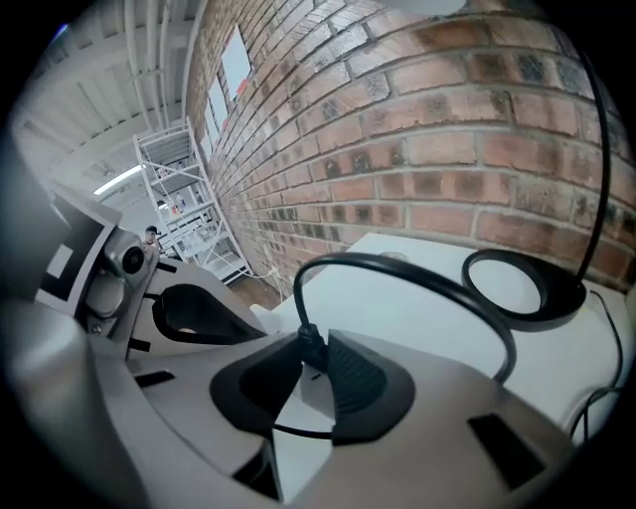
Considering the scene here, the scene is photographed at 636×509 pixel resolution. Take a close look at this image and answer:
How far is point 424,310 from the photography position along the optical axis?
141mm

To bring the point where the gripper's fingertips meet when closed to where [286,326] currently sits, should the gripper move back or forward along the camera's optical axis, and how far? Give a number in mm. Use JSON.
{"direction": "forward", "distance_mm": 59}

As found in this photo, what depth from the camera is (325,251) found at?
50.5cm

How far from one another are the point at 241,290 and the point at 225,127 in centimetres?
152.0

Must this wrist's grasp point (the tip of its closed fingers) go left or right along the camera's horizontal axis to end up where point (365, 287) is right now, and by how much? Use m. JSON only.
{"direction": "right", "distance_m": 0.074}

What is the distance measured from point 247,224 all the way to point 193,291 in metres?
1.00

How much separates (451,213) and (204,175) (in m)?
1.84

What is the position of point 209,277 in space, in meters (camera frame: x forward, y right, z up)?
(0.116, -0.096, -0.022)

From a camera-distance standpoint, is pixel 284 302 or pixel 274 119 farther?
pixel 274 119

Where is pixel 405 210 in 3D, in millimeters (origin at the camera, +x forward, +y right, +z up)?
(257, 170, 82)

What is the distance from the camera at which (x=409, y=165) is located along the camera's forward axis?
0.692 ft

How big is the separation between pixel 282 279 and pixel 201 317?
941mm

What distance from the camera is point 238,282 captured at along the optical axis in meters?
1.72

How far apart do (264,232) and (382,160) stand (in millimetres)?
725

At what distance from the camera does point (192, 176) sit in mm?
1133

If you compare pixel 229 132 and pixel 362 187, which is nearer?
pixel 362 187

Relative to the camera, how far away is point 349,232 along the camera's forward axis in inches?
15.33

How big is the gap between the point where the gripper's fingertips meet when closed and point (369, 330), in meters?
0.08

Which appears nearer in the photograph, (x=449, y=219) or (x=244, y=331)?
(x=244, y=331)

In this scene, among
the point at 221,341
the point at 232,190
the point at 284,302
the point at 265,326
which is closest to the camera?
the point at 221,341

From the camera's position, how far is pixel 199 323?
0.10 metres

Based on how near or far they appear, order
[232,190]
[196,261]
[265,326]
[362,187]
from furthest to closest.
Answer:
[196,261]
[232,190]
[362,187]
[265,326]

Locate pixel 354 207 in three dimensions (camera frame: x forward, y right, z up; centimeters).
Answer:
(34.0, 8.8, 10.9)

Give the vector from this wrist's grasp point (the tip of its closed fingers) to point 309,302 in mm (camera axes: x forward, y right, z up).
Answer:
(98, -4, -17)

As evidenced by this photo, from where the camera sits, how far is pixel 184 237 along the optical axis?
1337mm

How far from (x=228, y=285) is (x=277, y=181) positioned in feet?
5.24

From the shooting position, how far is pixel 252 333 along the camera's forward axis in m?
0.11
